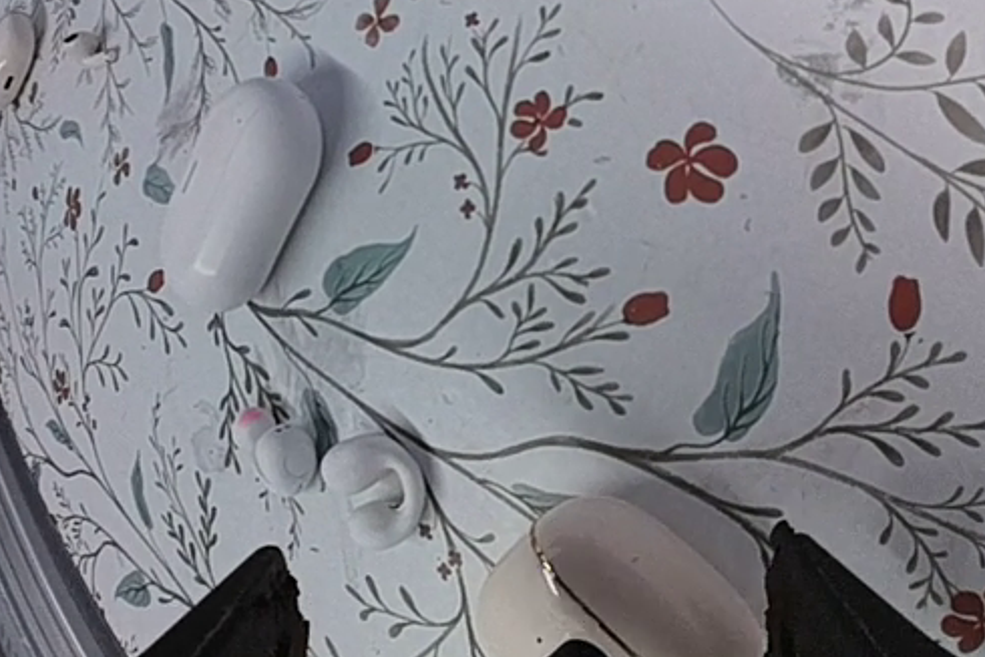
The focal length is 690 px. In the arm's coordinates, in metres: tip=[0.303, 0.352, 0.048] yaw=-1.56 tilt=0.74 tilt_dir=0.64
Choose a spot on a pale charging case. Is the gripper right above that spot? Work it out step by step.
Pale charging case: at (680, 609)
Spot straight below the gripper: (580, 549)
Gap right in the picture: about 0.017 m
Gap up in the picture: about -0.011 m
Picture right, in the arm's axes = (cos(yaw), sin(yaw)) = (cos(-1.56), sin(-1.56)) = (0.011, -1.000)
Picture up, in the arm's axes = (-sin(yaw), cos(yaw)) = (1.000, 0.011)
Move = gap right * picture right + gap up * picture up = 0.017 * (0.011, -1.000) + (-0.011) * (1.000, 0.011) = (-0.011, -0.017) m
Goal = tip + move = (0.303, 0.352) + (-0.011, -0.017) = (0.292, 0.335) m
Length of the move = sqrt((-0.011)^2 + (-0.017)^2) = 0.02025 m
Lined up (within 0.02 m)? 0.02025 >= 0.02, so no
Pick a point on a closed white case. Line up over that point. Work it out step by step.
Closed white case: at (240, 195)
Spot straight below the gripper: (580, 549)
Gap right in the picture: about -0.089 m
Gap up in the picture: about 0.071 m
Picture right, in the arm's axes = (cos(yaw), sin(yaw)) = (cos(-1.56), sin(-1.56)) = (0.011, -1.000)
Picture up, in the arm's axes = (-sin(yaw), cos(yaw)) = (1.000, 0.011)
Move = gap right * picture right + gap up * picture up = -0.089 * (0.011, -1.000) + 0.071 * (1.000, 0.011) = (0.070, 0.090) m
Goal = tip + move = (0.303, 0.352) + (0.070, 0.090) = (0.373, 0.442) m
Length of the move = sqrt(0.070^2 + 0.090^2) = 0.114 m
Lined up before the move (within 0.02 m)? 0.114 >= 0.02, so no
